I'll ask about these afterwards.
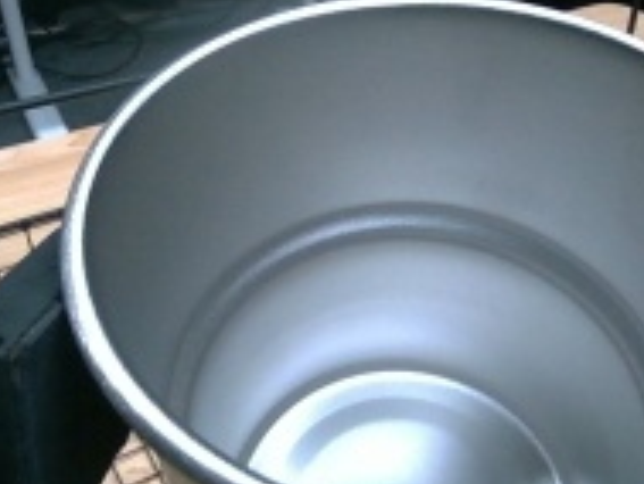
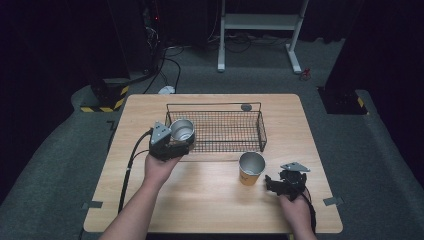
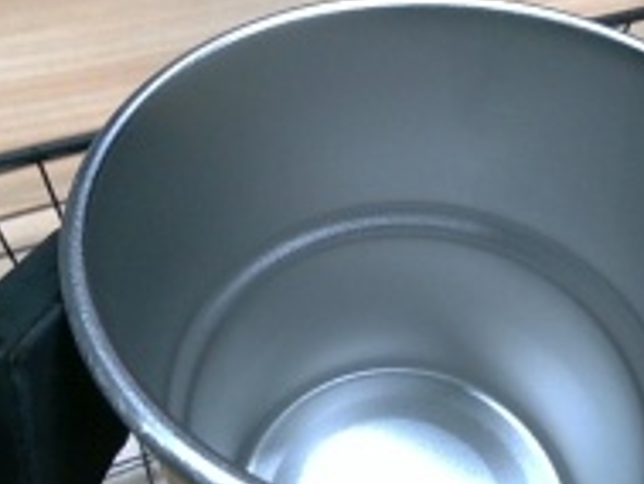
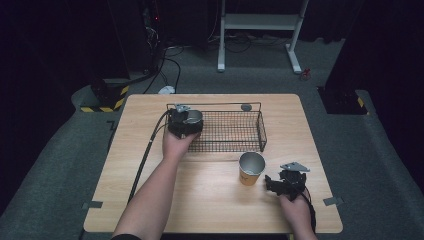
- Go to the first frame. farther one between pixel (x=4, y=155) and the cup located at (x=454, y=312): pixel (x=4, y=155)
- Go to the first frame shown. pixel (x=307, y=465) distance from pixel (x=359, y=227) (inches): 1.5
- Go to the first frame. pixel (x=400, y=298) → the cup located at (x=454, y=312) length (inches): 0.4
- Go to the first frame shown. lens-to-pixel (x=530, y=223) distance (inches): 4.1
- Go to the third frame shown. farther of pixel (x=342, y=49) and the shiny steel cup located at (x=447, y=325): shiny steel cup located at (x=447, y=325)
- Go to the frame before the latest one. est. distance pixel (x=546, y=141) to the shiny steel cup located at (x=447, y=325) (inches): 1.6
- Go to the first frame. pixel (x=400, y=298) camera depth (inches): 4.7
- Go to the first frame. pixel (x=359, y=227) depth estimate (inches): 4.3
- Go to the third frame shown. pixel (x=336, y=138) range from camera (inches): 4.0
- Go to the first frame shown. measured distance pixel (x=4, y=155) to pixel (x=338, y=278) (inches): 14.0
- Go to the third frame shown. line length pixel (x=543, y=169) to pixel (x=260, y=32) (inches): 1.6
